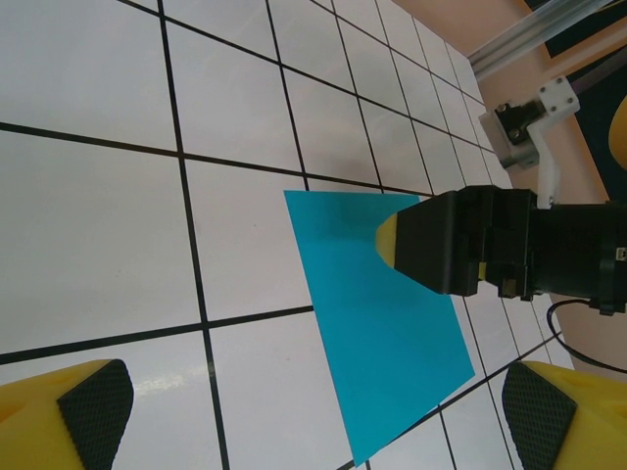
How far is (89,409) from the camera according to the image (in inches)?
3.10

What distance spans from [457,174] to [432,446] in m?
0.33

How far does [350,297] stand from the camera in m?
0.29

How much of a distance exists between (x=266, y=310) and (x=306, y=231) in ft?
0.23

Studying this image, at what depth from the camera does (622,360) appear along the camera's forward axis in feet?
1.93

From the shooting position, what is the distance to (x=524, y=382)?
8.5 centimetres

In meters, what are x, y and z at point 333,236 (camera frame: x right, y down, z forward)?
(0.017, -0.001, 0.299)

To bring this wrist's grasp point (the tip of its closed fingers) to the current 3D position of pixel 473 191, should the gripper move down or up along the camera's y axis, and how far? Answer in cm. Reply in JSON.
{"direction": "up", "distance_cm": 6.0}

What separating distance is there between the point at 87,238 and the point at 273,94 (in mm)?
182

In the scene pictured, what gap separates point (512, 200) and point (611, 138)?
546 millimetres

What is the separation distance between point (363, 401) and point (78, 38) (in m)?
0.28

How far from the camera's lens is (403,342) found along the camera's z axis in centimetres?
31.7

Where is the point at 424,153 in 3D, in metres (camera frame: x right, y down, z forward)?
(0.133, -0.099, 0.456)

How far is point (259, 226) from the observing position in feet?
0.82

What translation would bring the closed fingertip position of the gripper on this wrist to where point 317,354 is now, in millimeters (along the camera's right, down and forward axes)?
(3, 42, 158)

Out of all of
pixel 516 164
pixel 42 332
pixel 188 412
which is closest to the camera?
pixel 42 332

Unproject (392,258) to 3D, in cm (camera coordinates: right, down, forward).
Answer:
(5.1, 1.3, 24.6)

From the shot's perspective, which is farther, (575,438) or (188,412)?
(188,412)

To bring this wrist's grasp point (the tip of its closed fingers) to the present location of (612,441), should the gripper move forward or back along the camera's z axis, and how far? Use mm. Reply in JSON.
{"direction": "back", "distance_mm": 32}

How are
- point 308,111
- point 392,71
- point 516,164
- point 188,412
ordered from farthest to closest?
point 392,71 > point 308,111 > point 516,164 > point 188,412

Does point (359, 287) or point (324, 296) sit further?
point (359, 287)

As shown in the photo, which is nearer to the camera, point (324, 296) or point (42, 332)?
point (42, 332)

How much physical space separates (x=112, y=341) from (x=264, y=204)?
125 mm

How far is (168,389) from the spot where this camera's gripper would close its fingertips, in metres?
0.12

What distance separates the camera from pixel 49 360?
0.16 meters

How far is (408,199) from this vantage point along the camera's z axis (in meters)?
0.39

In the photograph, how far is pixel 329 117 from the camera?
343 mm
